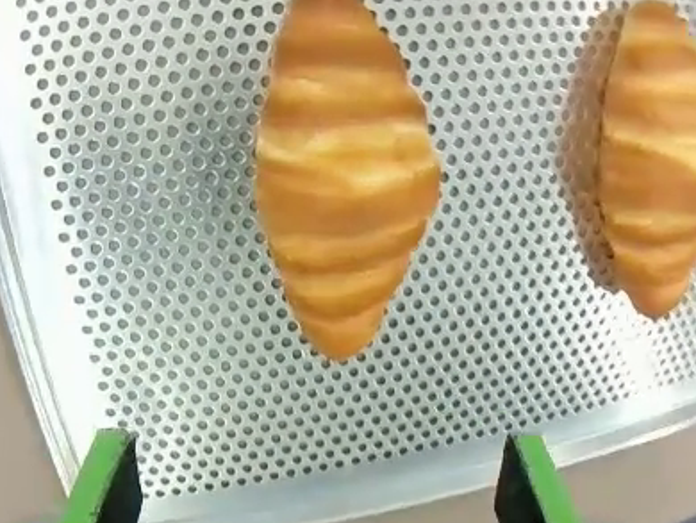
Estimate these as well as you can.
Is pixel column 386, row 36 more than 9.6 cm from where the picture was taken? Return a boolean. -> True
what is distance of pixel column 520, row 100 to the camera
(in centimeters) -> ~27.1 cm.
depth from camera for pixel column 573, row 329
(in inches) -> ~12.3 in.
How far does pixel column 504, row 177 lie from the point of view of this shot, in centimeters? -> ~28.0 cm.
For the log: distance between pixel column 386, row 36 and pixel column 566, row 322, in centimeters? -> ~16.7 cm.
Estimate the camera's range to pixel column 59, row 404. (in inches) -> ~10.7 in.
